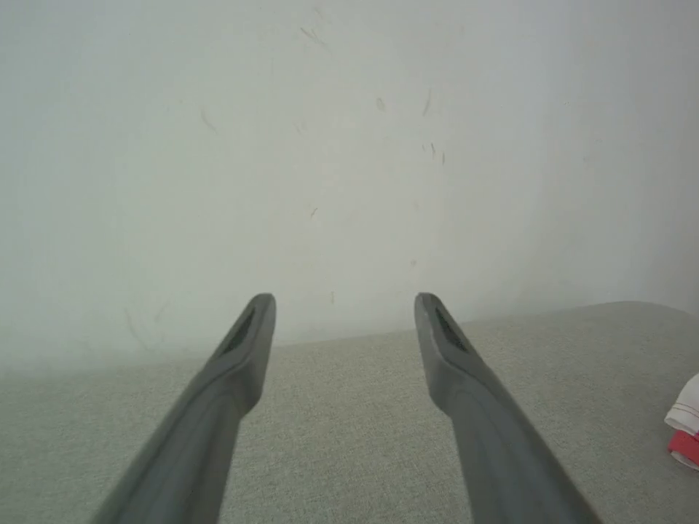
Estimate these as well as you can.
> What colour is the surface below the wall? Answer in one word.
Grey
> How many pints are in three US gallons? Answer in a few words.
24 US pints
> What distance separates the spot at pixel (314, 220) from the camera in metres? Format: JSON
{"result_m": 0.483}
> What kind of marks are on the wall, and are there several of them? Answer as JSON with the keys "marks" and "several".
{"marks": "scuffs and scratches", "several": true}
> Can you tell me which is farther away, the white wall at (332, 146) or the spot at pixel (695, 64)? Format: JSON
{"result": "spot at pixel (695, 64)"}
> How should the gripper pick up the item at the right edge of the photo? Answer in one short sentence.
Move right to bring it fully into view, then gently pinch a raised fold.
> Estimate the camera's range to the spot at pixel (605, 323). Answer in metres. Format: JSON
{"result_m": 0.452}
